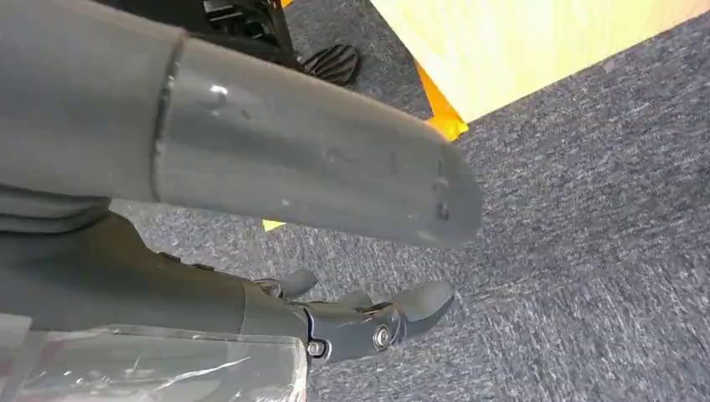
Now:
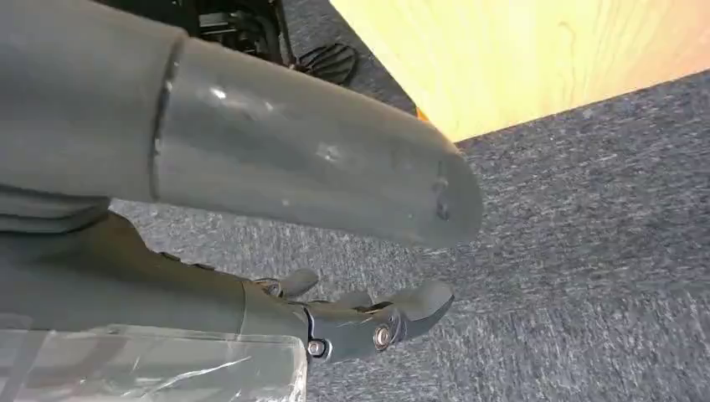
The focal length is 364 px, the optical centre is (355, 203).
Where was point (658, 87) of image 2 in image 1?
[682, 26]
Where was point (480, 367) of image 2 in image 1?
[536, 353]
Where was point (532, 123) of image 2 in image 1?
[551, 87]
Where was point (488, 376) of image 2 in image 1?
[547, 362]
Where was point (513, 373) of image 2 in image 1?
[575, 355]
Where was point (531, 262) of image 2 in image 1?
[574, 231]
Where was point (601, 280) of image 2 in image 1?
[657, 238]
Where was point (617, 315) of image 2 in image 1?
[682, 274]
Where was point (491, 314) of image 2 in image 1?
[539, 294]
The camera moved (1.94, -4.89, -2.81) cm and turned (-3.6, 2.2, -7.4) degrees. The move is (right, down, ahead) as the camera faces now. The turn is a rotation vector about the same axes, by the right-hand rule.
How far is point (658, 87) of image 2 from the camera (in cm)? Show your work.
Match in image 1: (682, 26)
Lens distortion: small
Corrected for the turn = (682, 26) rotated by (3.6, -2.2, 7.4) degrees = (688, 47)
Shift in y = 47 − 87 = -40 px
Pixels from centre = 47 − 203 = -156 px
Depth = (focal length × move down − pixels from centre × move ahead) ÷ shift = (364 × (-4.89) − (-156) × (-2.81)) ÷ (-40) = (-1779.96 − 438.36) ÷ (-40) = -2218.32 ÷ (-40) = 55.5 cm
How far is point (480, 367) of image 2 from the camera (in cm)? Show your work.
Match in image 1: (536, 353)
Lens distortion: small
Corrected for the turn = (536, 353) rotated by (3.6, -2.2, 7.4) degrees = (496, 345)
Shift in y = 345 − 367 = -22 px
Pixels from centre = 345 − 203 = 142 px
Depth = (focal length × move down − pixels from centre × move ahead) ÷ shift = (364 × (-4.89) − 142 × (-2.81)) ÷ (-22) = (-1779.96 − (-399.02)) ÷ (-22) = -1380.94 ÷ (-22) = 62.8 cm
